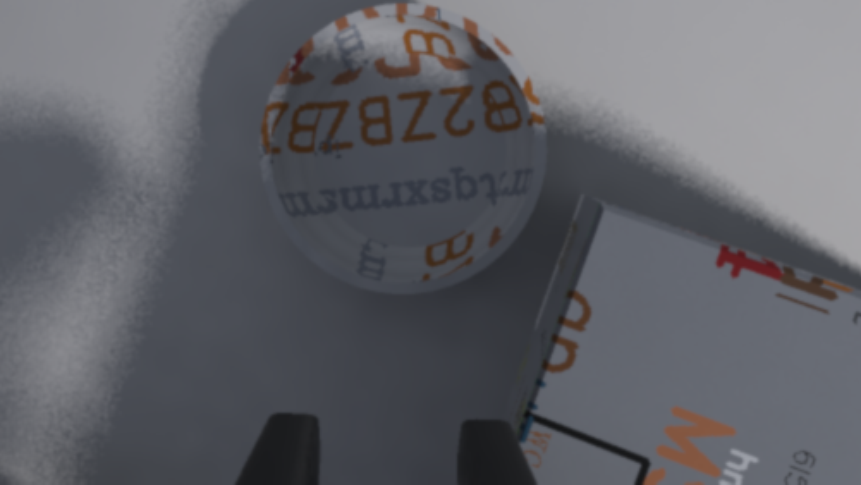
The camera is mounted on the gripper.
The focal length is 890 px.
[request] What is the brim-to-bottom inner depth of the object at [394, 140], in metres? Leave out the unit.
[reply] 0.011
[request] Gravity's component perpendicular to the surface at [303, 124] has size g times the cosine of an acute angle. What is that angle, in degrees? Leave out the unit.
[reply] 54
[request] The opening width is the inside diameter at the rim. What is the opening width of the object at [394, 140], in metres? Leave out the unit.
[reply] 0.052
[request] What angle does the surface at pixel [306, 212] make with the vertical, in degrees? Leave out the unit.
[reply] 29
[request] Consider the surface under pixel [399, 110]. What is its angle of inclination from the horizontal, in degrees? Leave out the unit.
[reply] 0
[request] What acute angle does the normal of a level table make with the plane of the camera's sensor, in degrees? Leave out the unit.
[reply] 82
